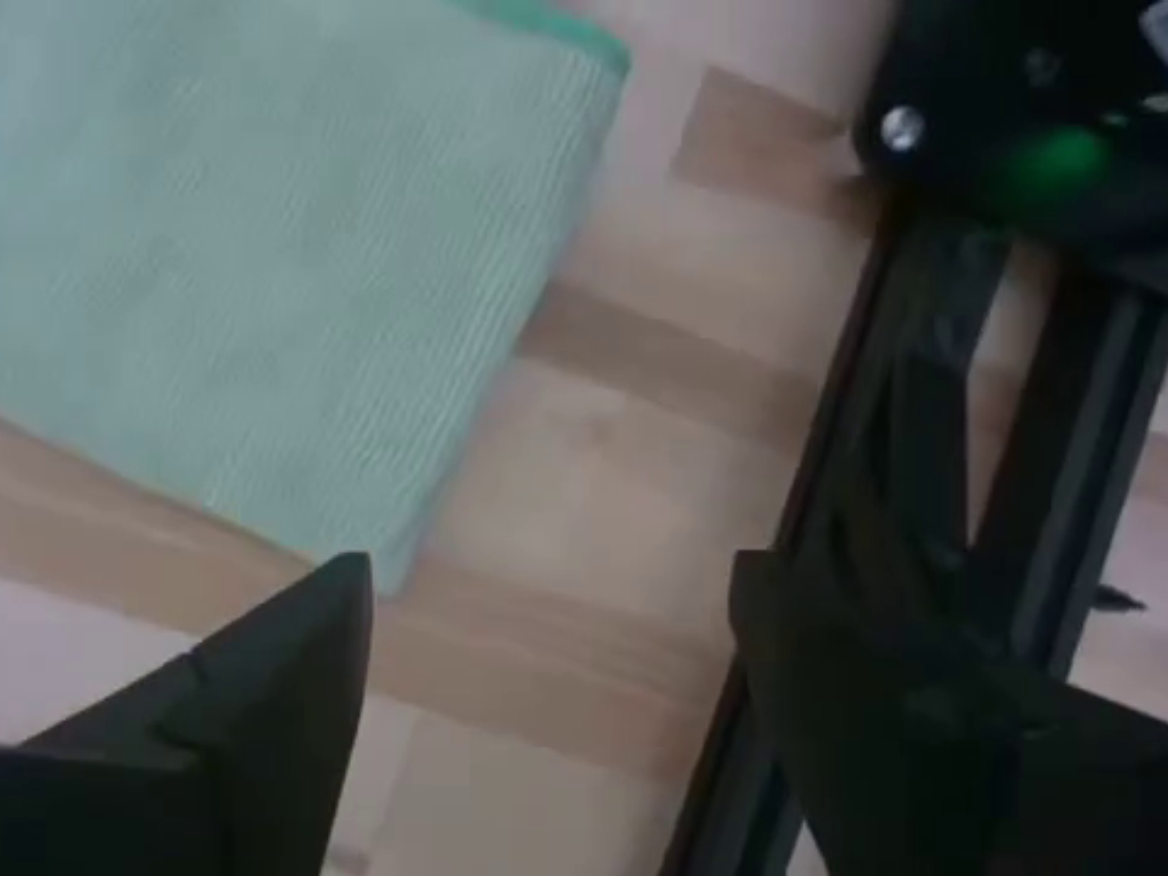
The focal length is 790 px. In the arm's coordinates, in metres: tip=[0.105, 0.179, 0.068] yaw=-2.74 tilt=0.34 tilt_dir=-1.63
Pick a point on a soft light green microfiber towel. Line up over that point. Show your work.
Soft light green microfiber towel: at (186, 217)
Where the gripper would land: (470, 498)
Gap right in the picture ≈ -0.066 m
Gap up in the picture ≈ 0.066 m
Picture right, in the arm's axes = (cos(yaw), sin(yaw)) = (cos(-2.74), sin(-2.74)) = (-0.920, -0.391)
Picture up, in the arm's axes = (-sin(yaw), cos(yaw)) = (0.391, -0.920)
Move = gap right * picture right + gap up * picture up = -0.066 * (-0.920, -0.391) + 0.066 * (0.391, -0.920) = (0.087, -0.035) m
Target = tip + move = (0.105, 0.179) + (0.087, -0.035) = (0.192, 0.144) m
Length of the move = sqrt(0.087^2 + (-0.035)^2) = 0.094 m
Lined up before moving (within 0.02 m)? 0.094 >= 0.02, so no
